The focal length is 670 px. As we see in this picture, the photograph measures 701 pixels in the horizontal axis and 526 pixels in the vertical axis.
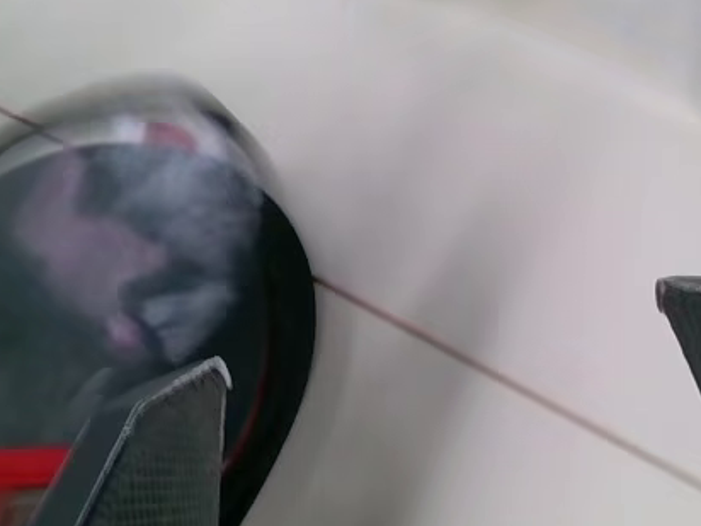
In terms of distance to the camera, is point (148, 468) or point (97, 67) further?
point (97, 67)

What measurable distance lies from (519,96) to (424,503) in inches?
8.82

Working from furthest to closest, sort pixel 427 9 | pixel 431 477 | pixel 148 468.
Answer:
pixel 427 9 > pixel 431 477 > pixel 148 468

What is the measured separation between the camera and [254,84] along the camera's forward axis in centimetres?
33.9

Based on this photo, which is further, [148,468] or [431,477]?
[431,477]

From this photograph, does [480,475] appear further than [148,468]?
Yes

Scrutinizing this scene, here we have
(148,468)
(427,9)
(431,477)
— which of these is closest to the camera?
(148,468)

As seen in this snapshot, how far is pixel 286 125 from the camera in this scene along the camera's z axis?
0.330m

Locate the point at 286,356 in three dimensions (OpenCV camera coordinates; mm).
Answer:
(-26, 38, 272)

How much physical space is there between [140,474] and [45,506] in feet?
0.035

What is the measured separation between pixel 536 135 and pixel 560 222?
54 mm

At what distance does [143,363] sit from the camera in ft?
0.840

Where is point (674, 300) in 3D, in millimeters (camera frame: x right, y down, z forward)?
(48, 6, 98)

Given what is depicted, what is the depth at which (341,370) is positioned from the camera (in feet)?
0.898

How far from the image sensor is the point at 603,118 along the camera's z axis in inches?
14.48

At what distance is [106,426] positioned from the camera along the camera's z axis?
0.076 meters

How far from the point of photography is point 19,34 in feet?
1.098

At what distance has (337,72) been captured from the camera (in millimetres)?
355

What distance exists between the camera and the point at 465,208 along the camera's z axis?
0.326m

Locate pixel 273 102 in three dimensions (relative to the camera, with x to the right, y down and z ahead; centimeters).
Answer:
(-3.7, -7.8, 33.6)

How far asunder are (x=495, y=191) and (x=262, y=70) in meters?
0.131

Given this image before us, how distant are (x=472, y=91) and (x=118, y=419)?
1.048ft

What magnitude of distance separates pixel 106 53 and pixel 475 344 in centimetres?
22.4
